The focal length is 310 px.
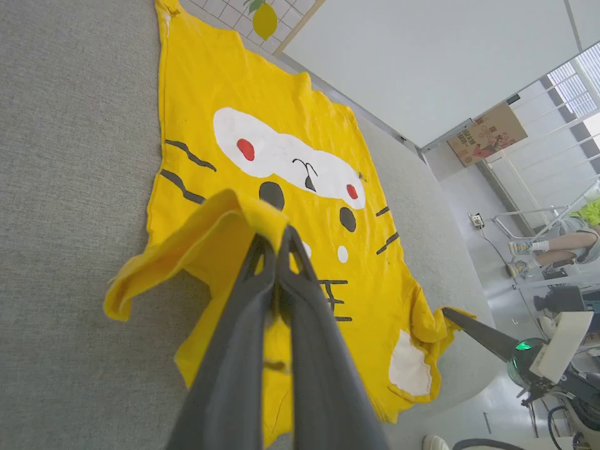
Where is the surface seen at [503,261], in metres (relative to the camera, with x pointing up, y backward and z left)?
(-0.273, -2.449, -1.524)

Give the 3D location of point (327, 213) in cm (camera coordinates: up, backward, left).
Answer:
(1.3, -33.7, -2.9)

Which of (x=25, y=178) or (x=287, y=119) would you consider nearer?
(x=25, y=178)

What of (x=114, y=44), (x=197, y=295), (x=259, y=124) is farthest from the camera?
(x=259, y=124)

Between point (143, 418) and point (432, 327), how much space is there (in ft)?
1.054

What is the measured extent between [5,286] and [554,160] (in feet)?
13.030

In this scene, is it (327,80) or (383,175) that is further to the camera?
(327,80)

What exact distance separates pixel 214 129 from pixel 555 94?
12.217 ft

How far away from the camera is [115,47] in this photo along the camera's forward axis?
0.750 feet

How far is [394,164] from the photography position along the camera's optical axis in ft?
1.891

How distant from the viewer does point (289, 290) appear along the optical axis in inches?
3.01

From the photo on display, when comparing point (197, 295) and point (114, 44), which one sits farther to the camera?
point (114, 44)

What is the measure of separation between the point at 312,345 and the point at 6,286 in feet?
0.542

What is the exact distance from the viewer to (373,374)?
30.7 cm

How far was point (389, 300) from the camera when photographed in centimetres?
36.6

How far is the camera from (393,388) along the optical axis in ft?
1.056

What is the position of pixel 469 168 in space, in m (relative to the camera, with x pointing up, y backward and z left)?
(0.531, -2.982, -1.564)

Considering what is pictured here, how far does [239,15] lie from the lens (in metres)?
0.815

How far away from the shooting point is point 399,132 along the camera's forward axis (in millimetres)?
1675

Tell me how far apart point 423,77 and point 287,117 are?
1.252 m

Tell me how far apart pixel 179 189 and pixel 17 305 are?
11.6 cm

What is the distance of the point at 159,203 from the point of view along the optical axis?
0.200m

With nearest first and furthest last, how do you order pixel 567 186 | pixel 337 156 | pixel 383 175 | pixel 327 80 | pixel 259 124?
pixel 259 124, pixel 337 156, pixel 383 175, pixel 327 80, pixel 567 186
